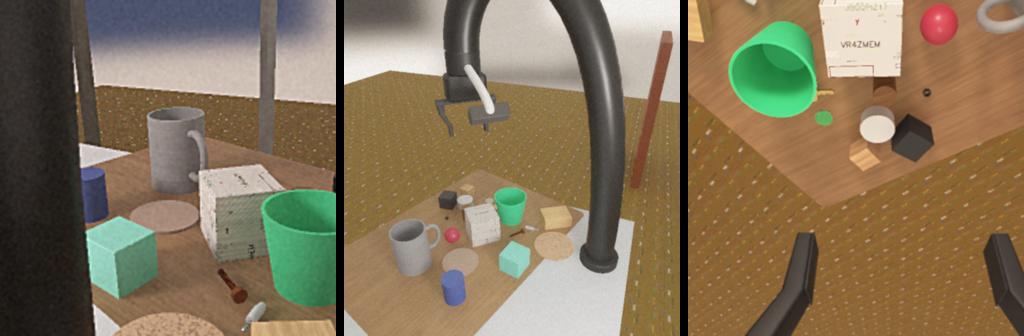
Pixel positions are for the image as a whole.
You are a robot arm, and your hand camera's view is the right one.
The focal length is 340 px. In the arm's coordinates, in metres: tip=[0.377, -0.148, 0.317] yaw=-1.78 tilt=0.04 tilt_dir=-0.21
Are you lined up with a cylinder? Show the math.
Cylinder: pixel (884, 91)
Spot straight below the gripper: (887, 10)
Gap right in the image ≈ 0.000 m
Gap up in the image ≈ -0.102 m
Image right, in the arm's axes = (cos(yaw), sin(yaw)) = (cos(-1.78), sin(-1.78)) = (-0.208, -0.978)
Image up, in the arm's axes = (-sin(yaw), cos(yaw)) = (0.978, -0.208)
Move = gap right × image right + gap up × image up = 0.000 × (-0.208, -0.978) + (-0.102) × (0.978, -0.208) = (-0.100, 0.021) m
New position = tip + move = (0.377, -0.148) + (-0.100, 0.021) = (0.277, -0.127) m
Distance to move = √((-0.100)² + 0.021²) = 0.102 m
Lined up (within 0.02 m)? 0.102 ≥ 0.02, so no
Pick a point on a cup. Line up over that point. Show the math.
Cup: pixel (776, 71)
Spot straight below the gripper: (887, 10)
Gap right in the image ≈ -0.129 m
Gap up in the image ≈ -0.094 m
Image right, in the arm's axes = (cos(yaw), sin(yaw)) = (cos(-1.78), sin(-1.78)) = (-0.208, -0.978)
Image up, in the arm's axes = (-sin(yaw), cos(yaw)) = (0.978, -0.208)
Move = gap right × image right + gap up × image up = -0.129 × (-0.208, -0.978) + (-0.094) × (0.978, -0.208) = (-0.065, 0.146) m
New position = tip + move = (0.377, -0.148) + (-0.065, 0.146) = (0.312, -0.002) m
Distance to move = √((-0.065)² + 0.146²) = 0.160 m
Already lined up (within 0.02 m)? 0.160 ≥ 0.02, so no
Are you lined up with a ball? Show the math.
Ball: pixel (939, 24)
Spot straight below the gripper: (887, 10)
Gap right in the image ≈ 0.054 m
Gap up in the image ≈ -0.027 m
Image right, in the arm's axes = (cos(yaw), sin(yaw)) = (cos(-1.78), sin(-1.78)) = (-0.208, -0.978)
Image up, in the arm's axes = (-sin(yaw), cos(yaw)) = (0.978, -0.208)
Move = gap right × image right + gap up × image up = 0.054 × (-0.208, -0.978) + (-0.027) × (0.978, -0.208) = (-0.038, -0.047) m
New position = tip + move = (0.377, -0.148) + (-0.038, -0.047) = (0.339, -0.195) m
Distance to move = √((-0.038)² + (-0.047)²) = 0.060 m
Lined up (within 0.02 m)? 0.060 ≥ 0.02, so no
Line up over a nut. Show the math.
Nut: pixel (927, 94)
Spot straight below the gripper: (887, 10)
Gap right in the image ≈ 0.058 m
Gap up in the image ≈ -0.132 m
Image right, in the arm's axes = (cos(yaw), sin(yaw)) = (cos(-1.78), sin(-1.78)) = (-0.208, -0.978)
Image up, in the arm's axes = (-sin(yaw), cos(yaw)) = (0.978, -0.208)
Move = gap right × image right + gap up × image up = 0.058 × (-0.208, -0.978) + (-0.132) × (0.978, -0.208) = (-0.141, -0.029) m
New position = tip + move = (0.377, -0.148) + (-0.141, -0.029) = (0.236, -0.177) m
Distance to move = √((-0.141)² + (-0.029)²) = 0.144 m
Already lined up (within 0.02 m)? 0.144 ≥ 0.02, so no
